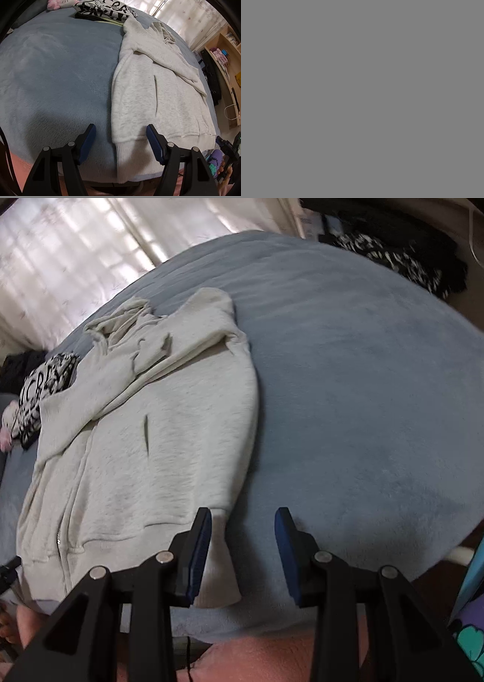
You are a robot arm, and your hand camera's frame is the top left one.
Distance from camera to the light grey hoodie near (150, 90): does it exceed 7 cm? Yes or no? Yes
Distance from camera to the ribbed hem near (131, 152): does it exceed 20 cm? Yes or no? No
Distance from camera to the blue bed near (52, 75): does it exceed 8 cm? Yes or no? Yes
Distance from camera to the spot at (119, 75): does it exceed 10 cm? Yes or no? Yes
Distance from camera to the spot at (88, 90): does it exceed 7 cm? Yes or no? Yes
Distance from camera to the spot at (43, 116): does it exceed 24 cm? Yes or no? No
